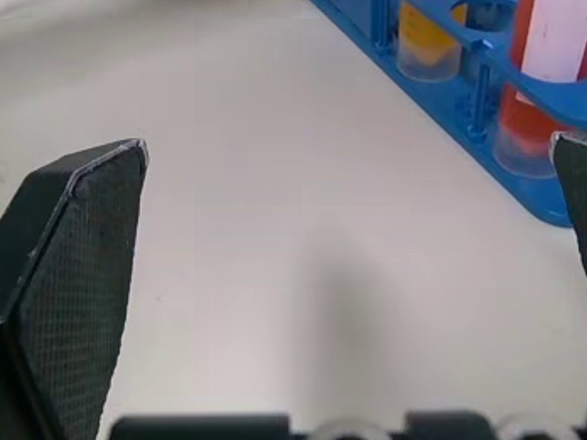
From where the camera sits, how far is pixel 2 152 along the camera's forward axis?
0.258 metres

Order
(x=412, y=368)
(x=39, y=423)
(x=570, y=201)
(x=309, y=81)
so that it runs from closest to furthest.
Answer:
(x=39, y=423) < (x=570, y=201) < (x=412, y=368) < (x=309, y=81)

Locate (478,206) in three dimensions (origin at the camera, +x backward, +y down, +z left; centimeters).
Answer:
(-22.4, -0.5, -6.2)

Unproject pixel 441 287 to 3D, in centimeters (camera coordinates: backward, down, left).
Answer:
(-20.0, 2.0, -4.4)

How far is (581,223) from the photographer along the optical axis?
0.097m

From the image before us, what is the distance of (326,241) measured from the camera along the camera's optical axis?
0.216 metres

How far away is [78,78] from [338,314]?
0.564ft

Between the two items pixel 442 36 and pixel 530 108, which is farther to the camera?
pixel 442 36

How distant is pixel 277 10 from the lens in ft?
1.076

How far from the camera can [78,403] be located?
76 mm

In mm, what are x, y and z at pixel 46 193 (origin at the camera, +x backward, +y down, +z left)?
(-76, -3, 28)

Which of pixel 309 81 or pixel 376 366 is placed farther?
pixel 309 81

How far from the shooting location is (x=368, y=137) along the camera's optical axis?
0.831 feet

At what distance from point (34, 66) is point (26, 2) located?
0.069 meters

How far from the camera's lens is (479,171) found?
0.779 feet

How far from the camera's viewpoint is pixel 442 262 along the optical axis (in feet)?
0.678

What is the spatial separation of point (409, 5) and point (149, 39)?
12.9 cm

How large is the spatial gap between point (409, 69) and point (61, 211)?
21.9 cm

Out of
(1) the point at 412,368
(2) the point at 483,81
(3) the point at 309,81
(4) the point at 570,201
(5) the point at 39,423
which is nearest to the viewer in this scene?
(5) the point at 39,423

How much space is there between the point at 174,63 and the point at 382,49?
94 mm

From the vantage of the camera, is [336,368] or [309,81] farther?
[309,81]

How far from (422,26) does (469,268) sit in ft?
0.348

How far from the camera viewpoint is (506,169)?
0.228 metres
